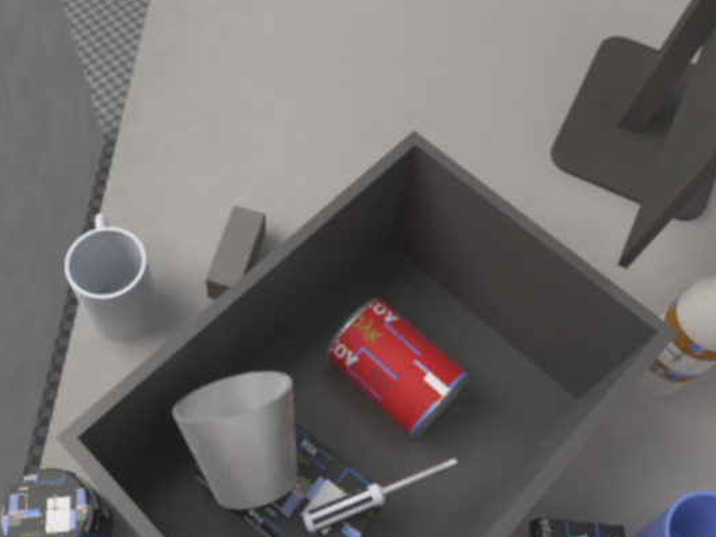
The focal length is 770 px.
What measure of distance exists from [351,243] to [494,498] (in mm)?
256

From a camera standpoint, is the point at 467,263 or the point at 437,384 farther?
the point at 467,263

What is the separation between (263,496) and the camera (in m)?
0.547

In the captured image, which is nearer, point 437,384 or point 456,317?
point 437,384

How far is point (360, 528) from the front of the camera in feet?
1.965

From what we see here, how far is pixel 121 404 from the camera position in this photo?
1.757 feet

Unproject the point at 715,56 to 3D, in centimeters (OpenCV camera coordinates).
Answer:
(30.1, -18.0, 68.7)

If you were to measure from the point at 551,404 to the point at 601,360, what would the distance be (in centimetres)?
8.7

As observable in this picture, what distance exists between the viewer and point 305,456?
2.033ft

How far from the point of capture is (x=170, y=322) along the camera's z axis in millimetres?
740

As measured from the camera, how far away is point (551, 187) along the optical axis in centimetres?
86.1

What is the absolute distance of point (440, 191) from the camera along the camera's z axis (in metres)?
0.678

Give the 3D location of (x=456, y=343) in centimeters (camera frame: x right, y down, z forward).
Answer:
(9.5, 7.3, 76.0)

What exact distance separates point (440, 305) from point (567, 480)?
197mm

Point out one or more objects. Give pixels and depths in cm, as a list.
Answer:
- screwdriver (365, 499): 58.8 cm
- cup (243, 442): 52.8 cm

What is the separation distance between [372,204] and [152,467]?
30.5 cm

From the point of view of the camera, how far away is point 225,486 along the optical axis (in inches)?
21.40
